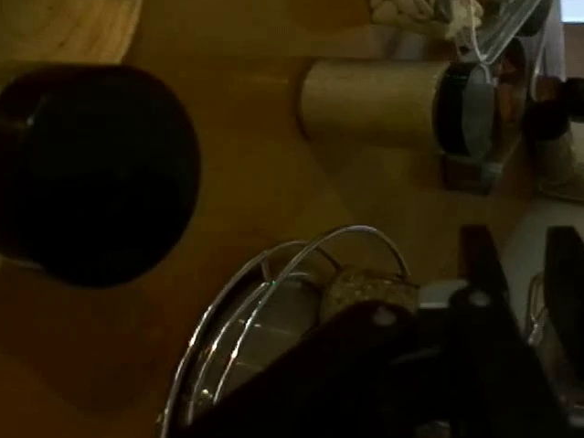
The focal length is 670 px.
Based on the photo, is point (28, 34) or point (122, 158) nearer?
point (122, 158)

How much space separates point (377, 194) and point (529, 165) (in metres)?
0.316

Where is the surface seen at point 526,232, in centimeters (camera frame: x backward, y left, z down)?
(-65.8, -23.9, 1.5)

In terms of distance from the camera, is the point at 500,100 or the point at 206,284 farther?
the point at 500,100

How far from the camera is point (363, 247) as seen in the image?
0.401 metres

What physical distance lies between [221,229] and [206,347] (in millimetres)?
51

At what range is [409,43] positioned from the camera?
0.417 metres

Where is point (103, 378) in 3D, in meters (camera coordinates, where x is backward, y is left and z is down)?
(-0.262, 0.067, 0.058)

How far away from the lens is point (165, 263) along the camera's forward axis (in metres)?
0.278

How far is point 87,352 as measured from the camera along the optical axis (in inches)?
10.02

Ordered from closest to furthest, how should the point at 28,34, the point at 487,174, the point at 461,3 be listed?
the point at 28,34
the point at 461,3
the point at 487,174

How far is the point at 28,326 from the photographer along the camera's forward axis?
0.769 feet

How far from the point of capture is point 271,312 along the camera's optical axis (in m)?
0.332

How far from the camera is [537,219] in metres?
0.669

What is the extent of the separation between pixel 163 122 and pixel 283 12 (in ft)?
0.589

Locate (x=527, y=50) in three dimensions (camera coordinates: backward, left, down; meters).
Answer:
(-0.521, -0.192, -0.138)

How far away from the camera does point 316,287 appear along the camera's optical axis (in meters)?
0.361

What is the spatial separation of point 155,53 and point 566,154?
1.637 ft

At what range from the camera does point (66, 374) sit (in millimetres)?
249

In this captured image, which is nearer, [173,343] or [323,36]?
[173,343]

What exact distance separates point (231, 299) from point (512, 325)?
206mm

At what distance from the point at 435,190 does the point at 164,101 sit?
356 mm

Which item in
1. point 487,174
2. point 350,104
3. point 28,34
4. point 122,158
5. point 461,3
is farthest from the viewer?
point 487,174
